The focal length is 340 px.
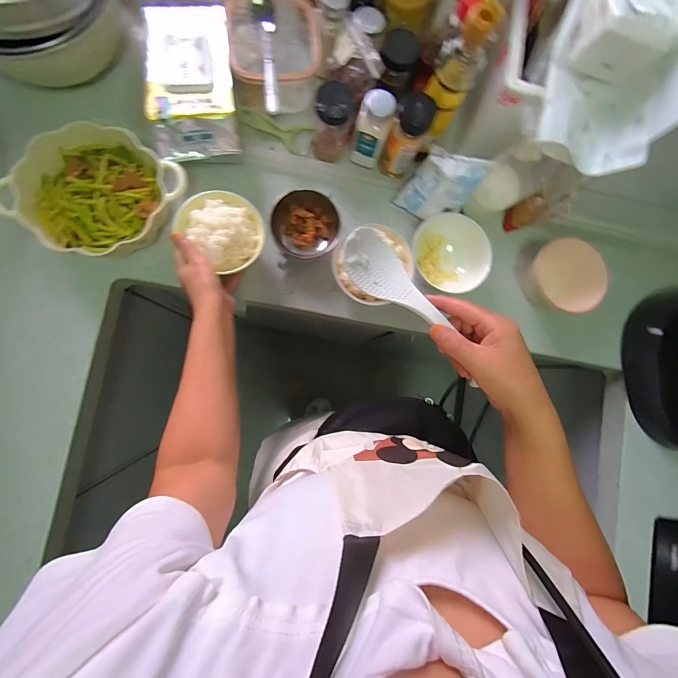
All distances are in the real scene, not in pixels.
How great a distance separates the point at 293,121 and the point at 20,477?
27.83 inches

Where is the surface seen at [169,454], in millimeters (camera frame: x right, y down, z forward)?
(-175, 119, 351)

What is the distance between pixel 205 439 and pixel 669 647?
0.390 m

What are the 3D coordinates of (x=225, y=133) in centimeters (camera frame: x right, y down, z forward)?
(-16.1, -29.2, 48.5)

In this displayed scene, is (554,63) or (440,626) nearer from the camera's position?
(440,626)

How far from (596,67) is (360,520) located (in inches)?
24.49

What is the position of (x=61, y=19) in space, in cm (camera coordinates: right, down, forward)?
(-36.1, -41.5, 44.4)

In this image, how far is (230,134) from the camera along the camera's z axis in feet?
1.601

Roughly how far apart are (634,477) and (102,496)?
0.987 metres

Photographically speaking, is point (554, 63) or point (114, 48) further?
point (114, 48)

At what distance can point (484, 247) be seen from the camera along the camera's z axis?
0.548m

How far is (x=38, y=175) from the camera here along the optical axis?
1.551 feet

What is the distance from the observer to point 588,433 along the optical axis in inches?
29.30

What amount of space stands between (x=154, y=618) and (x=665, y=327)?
0.795m

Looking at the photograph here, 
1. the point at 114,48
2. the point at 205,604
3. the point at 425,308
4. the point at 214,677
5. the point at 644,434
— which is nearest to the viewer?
the point at 214,677

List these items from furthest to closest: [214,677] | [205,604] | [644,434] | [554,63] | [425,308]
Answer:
1. [644,434]
2. [554,63]
3. [425,308]
4. [205,604]
5. [214,677]

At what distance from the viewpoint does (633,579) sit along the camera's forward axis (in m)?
0.587

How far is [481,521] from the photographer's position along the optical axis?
25.8 cm

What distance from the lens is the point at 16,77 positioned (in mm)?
519

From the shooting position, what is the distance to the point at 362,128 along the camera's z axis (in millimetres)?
520

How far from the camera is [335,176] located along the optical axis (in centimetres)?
57.9

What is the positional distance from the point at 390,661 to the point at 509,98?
622 millimetres

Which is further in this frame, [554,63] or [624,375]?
[624,375]
